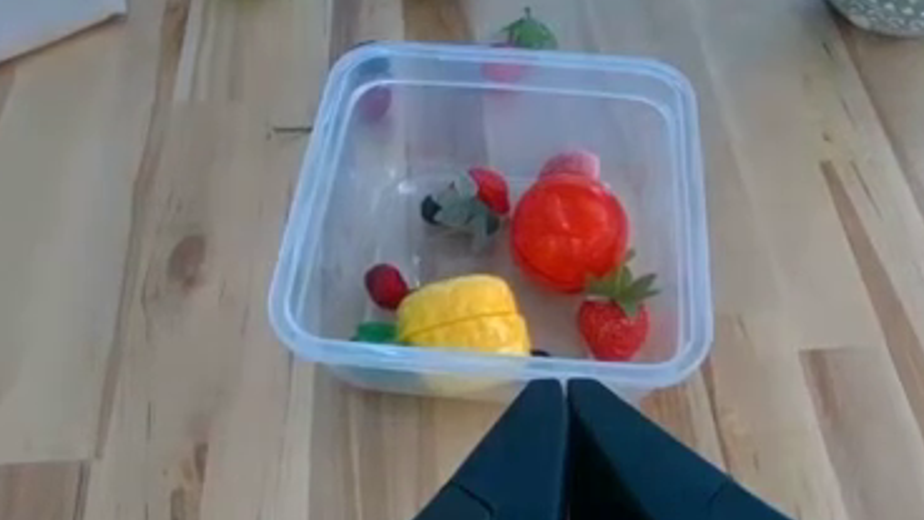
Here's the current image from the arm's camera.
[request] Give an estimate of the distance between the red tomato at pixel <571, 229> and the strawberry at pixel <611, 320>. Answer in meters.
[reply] About 0.04 m.
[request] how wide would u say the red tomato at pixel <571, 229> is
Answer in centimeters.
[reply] Somewhere near 5 cm.
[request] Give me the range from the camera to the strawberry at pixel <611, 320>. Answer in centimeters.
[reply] Maybe 36 cm.
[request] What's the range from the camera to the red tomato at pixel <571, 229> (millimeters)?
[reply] Around 364 mm.
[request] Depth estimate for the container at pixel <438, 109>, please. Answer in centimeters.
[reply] That's 41 cm.
